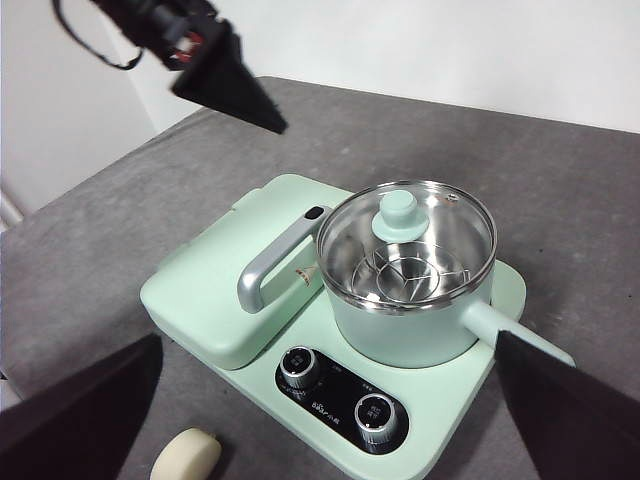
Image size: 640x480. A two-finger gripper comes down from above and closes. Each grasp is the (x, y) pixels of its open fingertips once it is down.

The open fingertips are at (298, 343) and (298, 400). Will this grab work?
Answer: Yes

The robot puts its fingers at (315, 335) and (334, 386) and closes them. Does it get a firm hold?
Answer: No

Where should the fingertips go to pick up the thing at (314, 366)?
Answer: [[295, 344], [315, 395]]

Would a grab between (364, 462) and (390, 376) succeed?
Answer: No

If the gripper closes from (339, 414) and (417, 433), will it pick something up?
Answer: Yes

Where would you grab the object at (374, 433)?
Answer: [[341, 412], [416, 430]]

